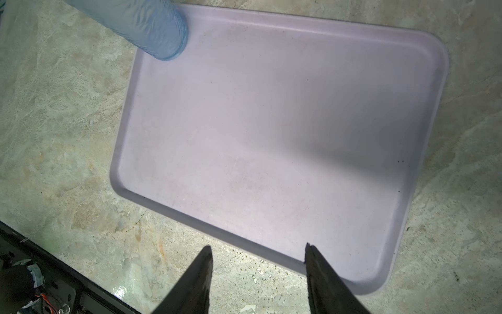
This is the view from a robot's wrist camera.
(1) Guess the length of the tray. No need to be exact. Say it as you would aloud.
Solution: three hundred ninety-one millimetres
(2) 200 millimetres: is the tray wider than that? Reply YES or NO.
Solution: YES
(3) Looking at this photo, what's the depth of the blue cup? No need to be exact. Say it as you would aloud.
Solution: one hundred ninety-one millimetres
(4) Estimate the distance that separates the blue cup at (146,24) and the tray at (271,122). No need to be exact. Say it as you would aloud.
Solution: one hundred seventy millimetres
